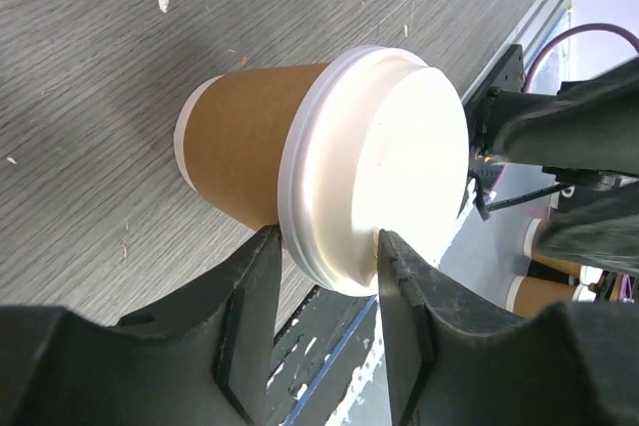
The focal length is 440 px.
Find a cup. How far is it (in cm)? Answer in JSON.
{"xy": [323, 146], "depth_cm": 12.7}
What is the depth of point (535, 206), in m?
0.685
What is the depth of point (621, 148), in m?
0.128
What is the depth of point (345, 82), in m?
0.131
